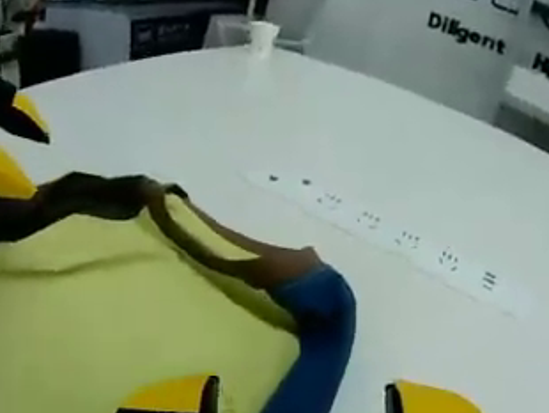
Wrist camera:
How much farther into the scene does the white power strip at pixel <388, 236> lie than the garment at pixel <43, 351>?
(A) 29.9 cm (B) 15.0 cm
B
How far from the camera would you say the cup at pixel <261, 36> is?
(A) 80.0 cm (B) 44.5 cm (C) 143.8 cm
A
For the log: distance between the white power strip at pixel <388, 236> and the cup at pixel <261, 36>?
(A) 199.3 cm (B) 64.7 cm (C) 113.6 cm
B
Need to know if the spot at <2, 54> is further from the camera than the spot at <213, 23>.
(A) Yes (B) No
A
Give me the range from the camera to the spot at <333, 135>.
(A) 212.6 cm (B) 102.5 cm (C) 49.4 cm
C
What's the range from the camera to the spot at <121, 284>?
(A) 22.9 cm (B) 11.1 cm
A
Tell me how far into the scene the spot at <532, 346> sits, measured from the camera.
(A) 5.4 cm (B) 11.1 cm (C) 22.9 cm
C
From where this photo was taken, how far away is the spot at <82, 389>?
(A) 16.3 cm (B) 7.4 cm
A
